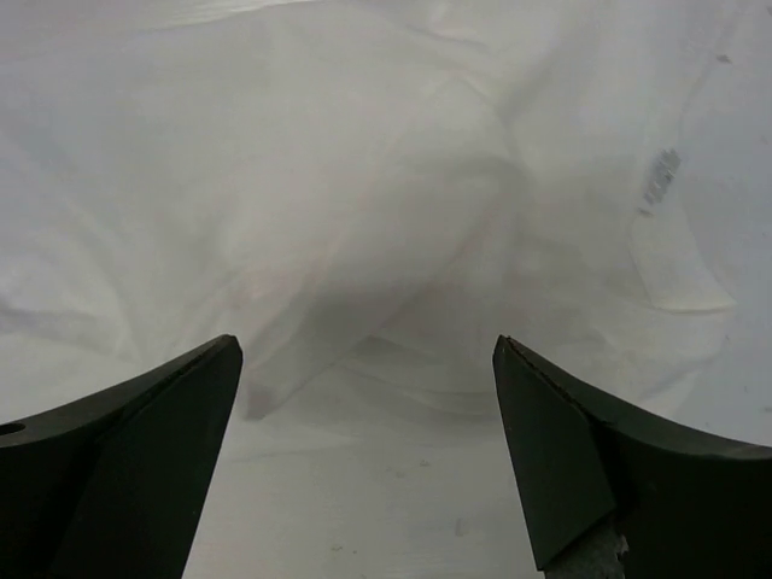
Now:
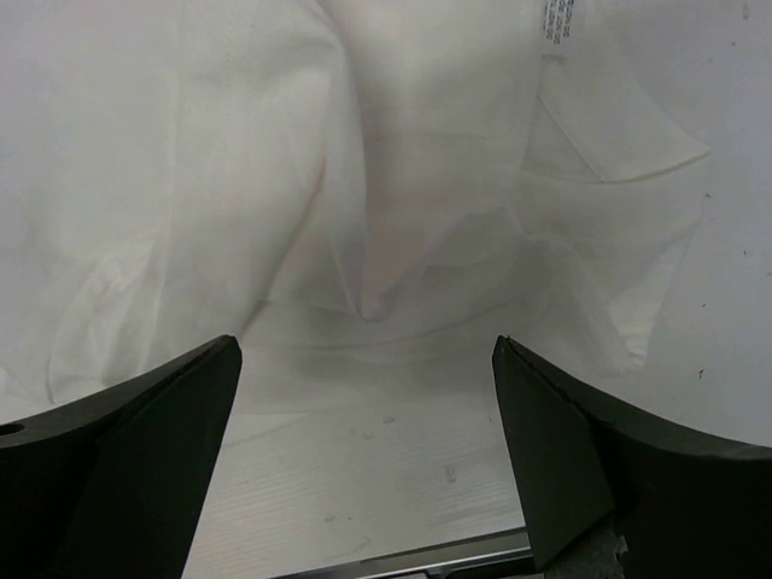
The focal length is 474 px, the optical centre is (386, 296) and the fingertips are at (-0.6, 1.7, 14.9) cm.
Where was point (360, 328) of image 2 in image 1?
[427, 374]
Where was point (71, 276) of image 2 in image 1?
[220, 275]
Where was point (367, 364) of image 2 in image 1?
[424, 408]
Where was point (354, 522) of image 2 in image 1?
[356, 558]
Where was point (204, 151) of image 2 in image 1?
[379, 209]
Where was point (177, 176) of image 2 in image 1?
[353, 222]
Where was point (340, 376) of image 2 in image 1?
[398, 413]
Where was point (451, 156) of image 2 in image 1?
[558, 261]
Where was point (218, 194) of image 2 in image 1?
[381, 240]
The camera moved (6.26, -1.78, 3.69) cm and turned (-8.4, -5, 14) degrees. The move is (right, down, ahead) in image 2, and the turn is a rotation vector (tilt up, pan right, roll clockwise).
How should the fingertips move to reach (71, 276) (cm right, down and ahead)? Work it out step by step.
In image 1: (220, 275)
Lens distortion: small
Corrected for the turn = (220, 275) rotated by (8.4, 5, -14) degrees = (255, 242)
Parallax in x = 255 - 71 = 184 px
Pixels from centre = 255 - 386 = -131 px
Depth = (focal length × move right - pixels from centre × move ahead) / parallax = (474 × 6.26 - (-131) × 3.69) / 184 = (2967.24 - (-483.39)) / 184 = 3450.63 / 184 = 18.8 cm
Right of the camera ≈ -12.7 cm
Down from the camera ≈ -0.8 cm
From the fingertips = (right, down, depth) - fingertips = (-12.7, -0.8, 18.8) - (-0.6, 1.7, 14.9) = (-12.1, -2.5, 3.9) cm
Is that point where the fingertips would close? no
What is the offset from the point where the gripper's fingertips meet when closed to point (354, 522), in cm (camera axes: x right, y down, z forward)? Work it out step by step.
In image 1: (356, 558)
Lens distortion: small
Corrected for the turn = (356, 558) rotated by (8.4, 5, -14) degrees = (450, 470)
Parallax in x = 450 - 354 = 96 px
Pixels from centre = 450 - 386 = 64 px
Depth = (focal length × move right - pixels from centre × move ahead) / parallax = (474 × 6.26 - 64 × 3.69) / 96 = (2967.24 - 236.16) / 96 = 2731.08 / 96 = 28.4 cm
Right of the camera ≈ -2.0 cm
Down from the camera ≈ 13.7 cm
From the fingertips = (right, down, depth) - fingertips = (-2.0, 13.7, 28.4) - (-0.6, 1.7, 14.9) = (-1.4, 12.0, 13.5) cm
Is that point where the fingertips would close? no
